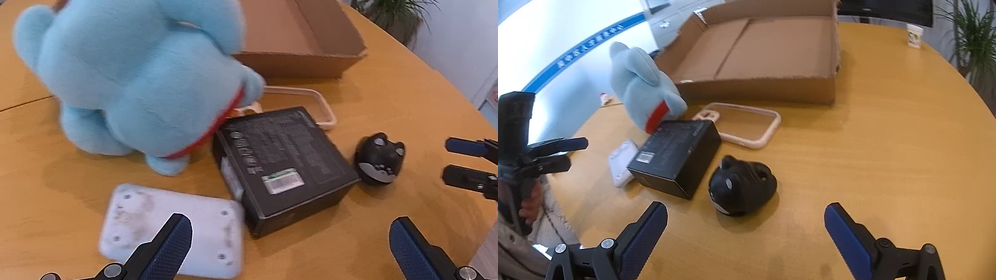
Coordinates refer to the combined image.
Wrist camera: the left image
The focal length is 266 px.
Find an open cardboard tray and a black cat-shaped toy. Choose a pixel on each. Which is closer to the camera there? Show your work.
Open cardboard tray: at (287, 16), depth: about 50.5 cm
Black cat-shaped toy: at (381, 159), depth: about 28.7 cm
Comparison: 28.7 < 50.5
Answer: black cat-shaped toy
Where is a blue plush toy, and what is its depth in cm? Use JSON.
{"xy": [135, 49], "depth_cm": 15.4}
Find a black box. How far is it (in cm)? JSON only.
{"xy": [282, 163], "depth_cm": 23.7}
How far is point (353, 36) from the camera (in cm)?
43.0
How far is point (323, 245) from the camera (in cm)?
25.0
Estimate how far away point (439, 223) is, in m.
0.310
